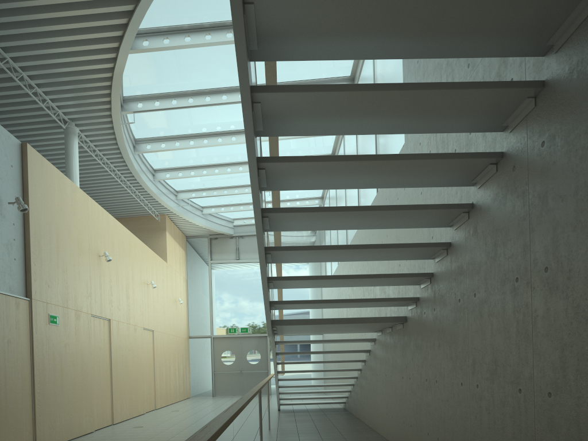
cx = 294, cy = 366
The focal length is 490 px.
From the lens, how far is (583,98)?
2197 mm

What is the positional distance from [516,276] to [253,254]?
1504 centimetres

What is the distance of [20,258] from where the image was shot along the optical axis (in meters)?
6.34

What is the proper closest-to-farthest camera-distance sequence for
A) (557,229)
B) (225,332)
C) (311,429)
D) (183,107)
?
1. (557,229)
2. (311,429)
3. (183,107)
4. (225,332)

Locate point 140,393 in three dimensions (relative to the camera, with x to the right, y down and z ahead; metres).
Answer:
(-3.52, 0.61, 11.23)

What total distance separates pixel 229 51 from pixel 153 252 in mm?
6036

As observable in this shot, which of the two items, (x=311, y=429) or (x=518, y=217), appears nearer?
(x=518, y=217)

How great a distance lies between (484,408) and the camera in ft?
11.1

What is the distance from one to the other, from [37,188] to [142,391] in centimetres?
553

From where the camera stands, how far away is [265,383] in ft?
19.3

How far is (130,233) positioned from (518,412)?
32.2 feet

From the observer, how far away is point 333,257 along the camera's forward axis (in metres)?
4.24

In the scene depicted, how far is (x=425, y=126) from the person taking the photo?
2890 millimetres

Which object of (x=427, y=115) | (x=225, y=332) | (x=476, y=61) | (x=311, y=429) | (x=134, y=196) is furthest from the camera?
(x=225, y=332)

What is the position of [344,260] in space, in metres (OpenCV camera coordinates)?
(0.45, -0.95, 4.40)

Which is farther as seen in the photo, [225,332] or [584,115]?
[225,332]

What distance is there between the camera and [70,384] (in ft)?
24.8

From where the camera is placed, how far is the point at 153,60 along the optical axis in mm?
7582

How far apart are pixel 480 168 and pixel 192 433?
5986mm

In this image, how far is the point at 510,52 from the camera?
2.47m

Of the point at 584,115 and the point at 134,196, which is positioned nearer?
the point at 584,115

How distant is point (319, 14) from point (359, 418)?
751cm

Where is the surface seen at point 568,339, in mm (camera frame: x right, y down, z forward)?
(1334, -130, 2368)
